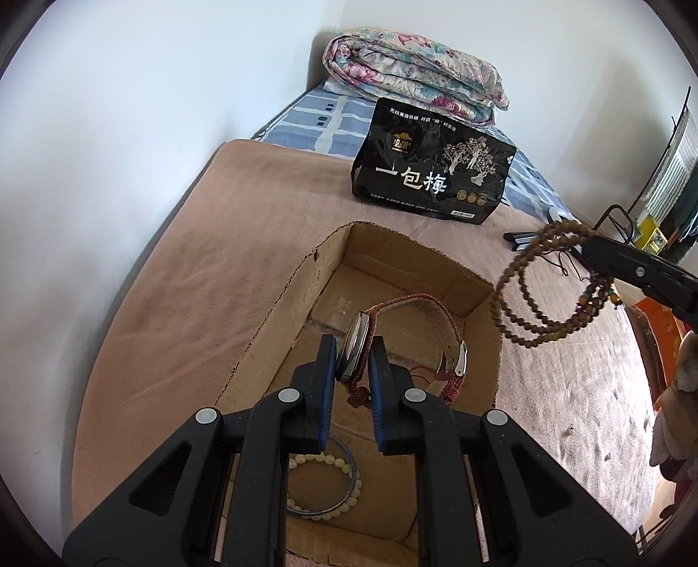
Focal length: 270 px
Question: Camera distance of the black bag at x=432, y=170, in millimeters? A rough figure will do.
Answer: 344mm

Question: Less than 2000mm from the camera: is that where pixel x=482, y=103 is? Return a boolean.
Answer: True

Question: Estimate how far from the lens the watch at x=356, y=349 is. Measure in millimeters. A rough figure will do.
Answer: 101mm

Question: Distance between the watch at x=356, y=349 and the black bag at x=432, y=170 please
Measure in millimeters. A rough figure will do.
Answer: 320mm

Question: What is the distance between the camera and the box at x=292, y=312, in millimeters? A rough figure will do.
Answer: 203mm

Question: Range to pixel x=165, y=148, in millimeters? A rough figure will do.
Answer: 243mm

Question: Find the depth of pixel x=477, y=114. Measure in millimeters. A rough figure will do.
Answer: 843mm

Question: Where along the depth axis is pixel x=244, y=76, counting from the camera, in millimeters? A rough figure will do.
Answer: 360mm

